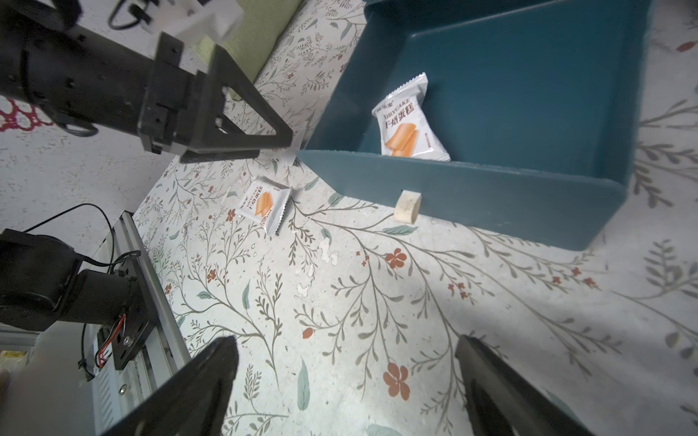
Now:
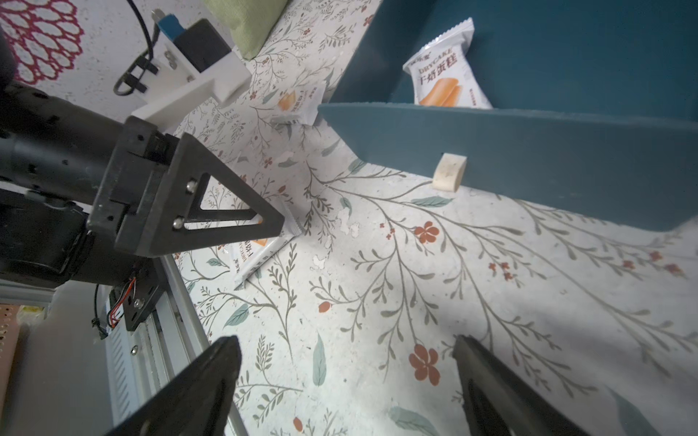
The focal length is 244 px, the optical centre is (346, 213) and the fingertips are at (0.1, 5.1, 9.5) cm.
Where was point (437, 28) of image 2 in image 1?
[399, 77]
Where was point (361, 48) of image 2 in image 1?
[336, 95]
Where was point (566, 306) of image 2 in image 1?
[511, 319]
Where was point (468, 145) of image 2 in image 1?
[423, 185]
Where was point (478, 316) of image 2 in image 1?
[441, 332]
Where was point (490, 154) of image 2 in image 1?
[442, 193]
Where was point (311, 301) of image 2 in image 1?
[295, 328]
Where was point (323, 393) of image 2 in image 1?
[307, 417]
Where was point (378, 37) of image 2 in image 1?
[350, 85]
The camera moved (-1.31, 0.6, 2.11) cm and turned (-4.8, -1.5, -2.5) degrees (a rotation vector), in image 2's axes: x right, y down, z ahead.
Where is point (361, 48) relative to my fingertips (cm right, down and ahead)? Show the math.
Match in image 1: (336, 95)
Lens distortion: small, but non-square pixels can throw off triangulation
Depth by eye ~ 18.5 cm
Right of the camera ~ 1.2 cm
Down from the camera ~ -11.7 cm
Offset = (right, down, depth) - fingertips = (1.2, -11.7, 18.5) - (0.1, 5.1, 9.5) = (1.1, -16.8, 9.0) cm
If I closed now, would that point be between the fingertips? no
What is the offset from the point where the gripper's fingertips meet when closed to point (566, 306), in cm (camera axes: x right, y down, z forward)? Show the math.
Match in image 1: (511, 319)
Lens distortion: small
With the camera's turn undone = (511, 319) rotated by (4.8, 1.5, 2.5) degrees = (510, 304)
Disparity in x = 510 - 566 = -56 px
Pixels from centre = 510 - 346 = 164 px
Depth = (focal length * move right - pixels from centre * move ahead) / disparity = (244 * (-1.31) - 164 * 2.11) / (-56) = (-319.64 - 346.04) / (-56) = -665.68 / (-56) = 11.9 cm
Right of the camera ~ 10.8 cm
Down from the camera ~ 4.2 cm
Offset = (right, down, depth) - fingertips = (10.8, 4.2, 11.9) - (0.1, 5.1, 9.5) = (10.7, -0.9, 2.4) cm
If I closed now, would that point be between the fingertips? no
